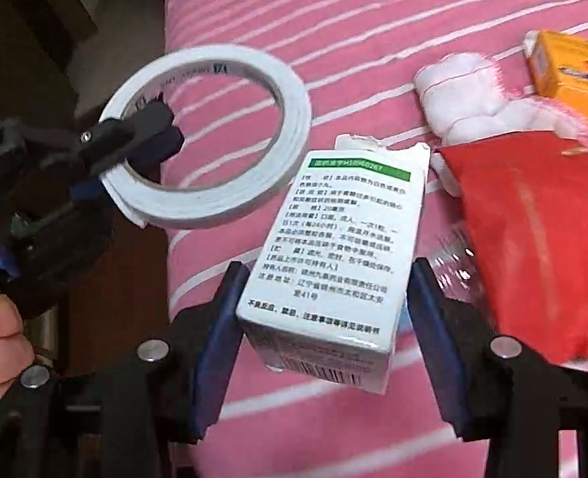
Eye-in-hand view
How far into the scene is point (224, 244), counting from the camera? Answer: Close to 387 mm.
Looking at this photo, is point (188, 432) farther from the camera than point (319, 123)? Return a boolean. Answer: false
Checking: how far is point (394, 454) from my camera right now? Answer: It's roughly 249 mm from the lens.
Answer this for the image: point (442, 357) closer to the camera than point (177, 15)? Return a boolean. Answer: true
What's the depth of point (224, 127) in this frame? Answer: Roughly 478 mm.
